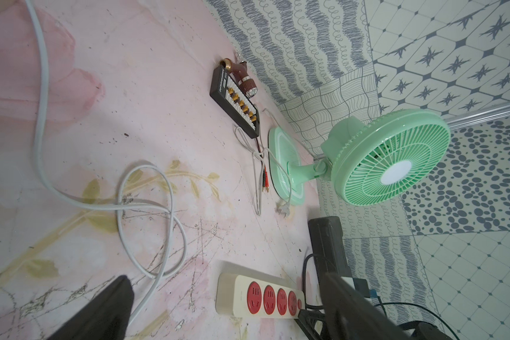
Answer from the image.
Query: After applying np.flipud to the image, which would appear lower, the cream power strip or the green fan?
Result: The green fan
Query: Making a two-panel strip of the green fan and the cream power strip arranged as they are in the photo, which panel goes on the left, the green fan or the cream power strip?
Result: The cream power strip
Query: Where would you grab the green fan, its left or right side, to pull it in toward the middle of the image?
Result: Left
